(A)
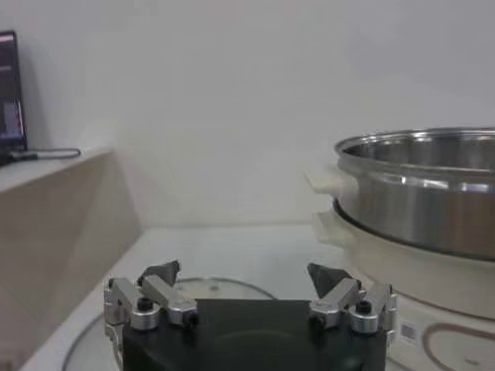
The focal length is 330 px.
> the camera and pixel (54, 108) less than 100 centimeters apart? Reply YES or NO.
YES
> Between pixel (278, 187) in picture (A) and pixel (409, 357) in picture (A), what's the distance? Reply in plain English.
Around 44.9 centimeters.
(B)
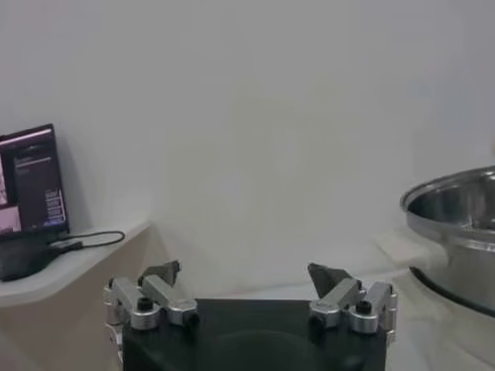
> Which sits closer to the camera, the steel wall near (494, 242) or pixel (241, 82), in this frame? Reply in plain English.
Pretty sure it's the steel wall near (494, 242).
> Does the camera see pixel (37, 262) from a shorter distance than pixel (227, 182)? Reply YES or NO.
YES
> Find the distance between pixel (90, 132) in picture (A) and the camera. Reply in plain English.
That's 72.7 centimeters.
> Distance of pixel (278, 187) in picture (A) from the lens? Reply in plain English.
Pixel (278, 187) in picture (A) sits about 72.7 centimeters away.
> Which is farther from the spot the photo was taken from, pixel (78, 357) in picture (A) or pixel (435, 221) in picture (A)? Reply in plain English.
My answer is pixel (78, 357) in picture (A).
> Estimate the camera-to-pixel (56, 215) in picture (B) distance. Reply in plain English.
69.7 centimeters, roughly.
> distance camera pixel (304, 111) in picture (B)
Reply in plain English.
About 67.3 centimeters.
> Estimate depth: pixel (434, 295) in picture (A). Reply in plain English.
Roughly 28.9 centimeters from the viewpoint.
